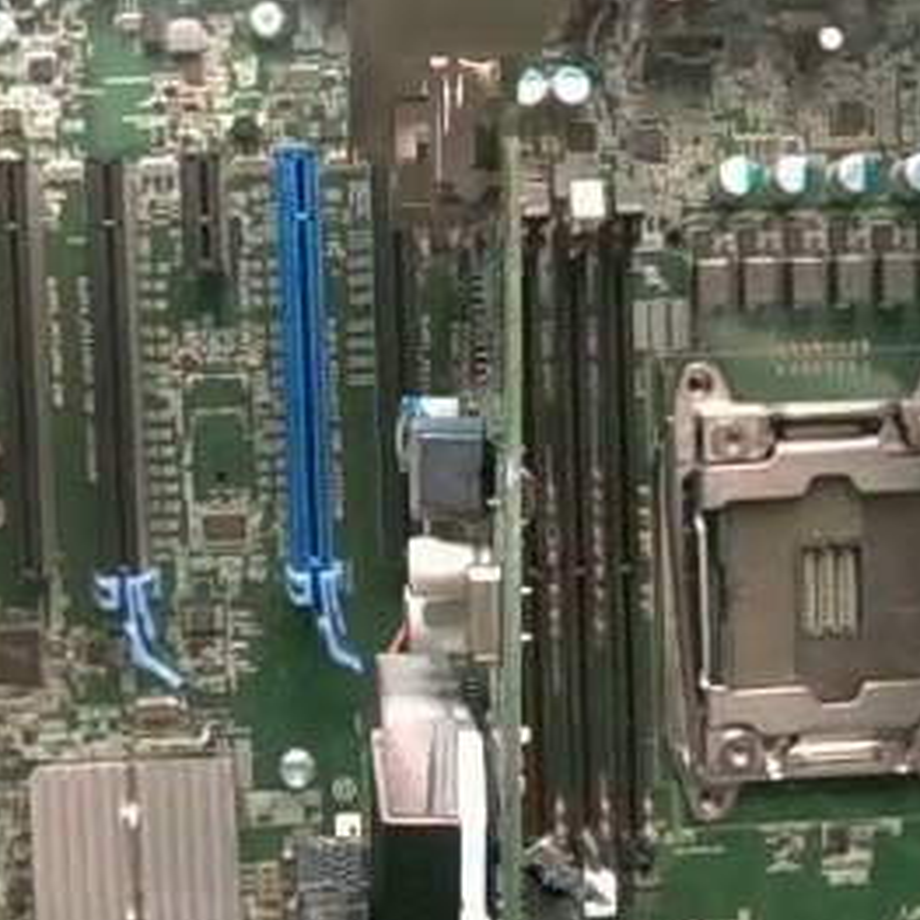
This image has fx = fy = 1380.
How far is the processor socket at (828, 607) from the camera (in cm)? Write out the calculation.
Real size ≈ 8.4 cm
Endpoints: (821, 402), (835, 776)
Apparent size = √((835 − 821)² + (776 − 402)²) = 374 px
Depth = focal length × real size ÷ apparent size = 1380 × 8.4 ÷ 374 = 31.0 cm
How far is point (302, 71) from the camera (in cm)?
30.2
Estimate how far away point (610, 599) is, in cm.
30.6
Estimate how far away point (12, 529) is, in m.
0.303
